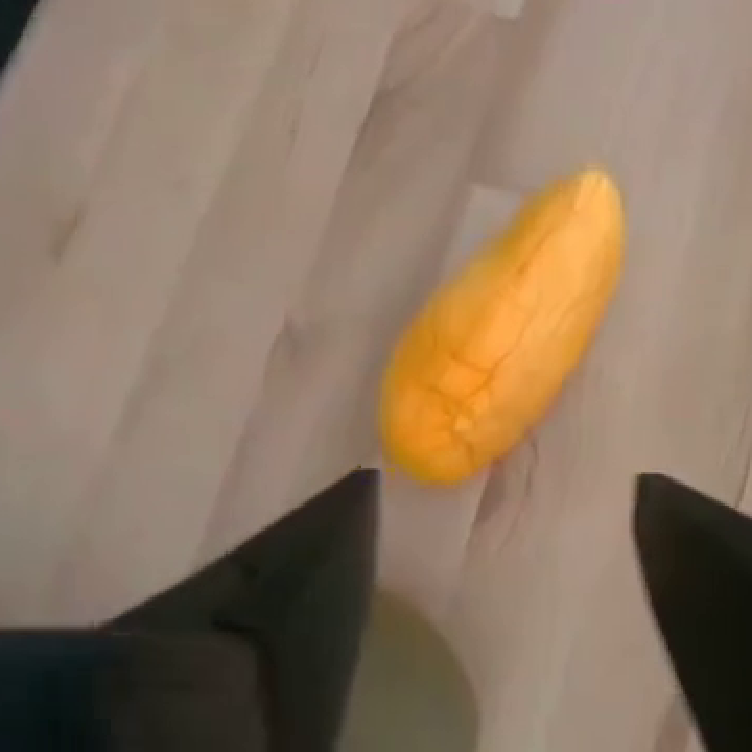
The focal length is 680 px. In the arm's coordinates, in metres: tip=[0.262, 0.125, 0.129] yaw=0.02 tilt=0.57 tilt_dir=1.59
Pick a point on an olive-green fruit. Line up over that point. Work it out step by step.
Olive-green fruit: pixel (400, 673)
Spot straight below the gripper: (484, 510)
Gap right in the image ≈ -0.029 m
Gap up in the image ≈ -0.056 m
Image right, in the arm's axes = (cos(yaw), sin(yaw)) = (cos(0.02), sin(0.02)) = (1.000, 0.020)
Image up, in the arm's axes = (-sin(yaw), cos(yaw)) = (-0.020, 1.000)
Move = gap right · image right + gap up · image up = -0.029 · (1.000, 0.020) + (-0.056) · (-0.020, 1.000) = (-0.028, -0.057) m
New position = tip + move = (0.262, 0.125) + (-0.028, -0.057) = (0.234, 0.068) m
Length of the move = √((-0.028)² + (-0.057)²) = 0.064 m
Lined up before the move (within 0.02 m)? 0.064 ≥ 0.02, so no
